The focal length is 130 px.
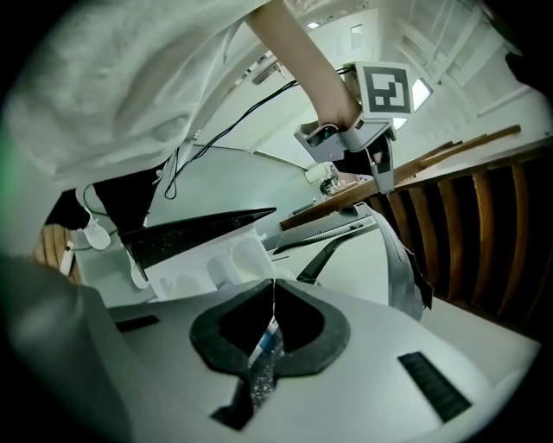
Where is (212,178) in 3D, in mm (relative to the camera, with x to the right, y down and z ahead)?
(-667, -401, 1279)

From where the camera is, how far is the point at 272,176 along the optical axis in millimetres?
2247

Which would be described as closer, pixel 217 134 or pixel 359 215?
pixel 359 215

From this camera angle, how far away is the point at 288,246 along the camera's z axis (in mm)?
697

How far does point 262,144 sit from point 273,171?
617 mm

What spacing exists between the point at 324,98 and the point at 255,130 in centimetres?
165.7

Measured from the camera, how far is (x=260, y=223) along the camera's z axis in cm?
155.5

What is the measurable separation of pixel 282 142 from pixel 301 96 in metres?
0.936

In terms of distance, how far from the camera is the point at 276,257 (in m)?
0.682

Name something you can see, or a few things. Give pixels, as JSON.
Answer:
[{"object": "thin clear strip", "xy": [264, 346]}]

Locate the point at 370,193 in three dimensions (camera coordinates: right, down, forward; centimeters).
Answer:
(97.6, -24.0, 117.4)

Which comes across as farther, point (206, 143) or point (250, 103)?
point (206, 143)

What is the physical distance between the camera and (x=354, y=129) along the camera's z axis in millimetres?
115

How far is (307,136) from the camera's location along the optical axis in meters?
0.157

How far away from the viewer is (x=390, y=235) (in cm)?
40.0

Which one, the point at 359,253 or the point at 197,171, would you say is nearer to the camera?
the point at 359,253

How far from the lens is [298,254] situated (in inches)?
23.69

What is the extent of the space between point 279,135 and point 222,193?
49.70 inches
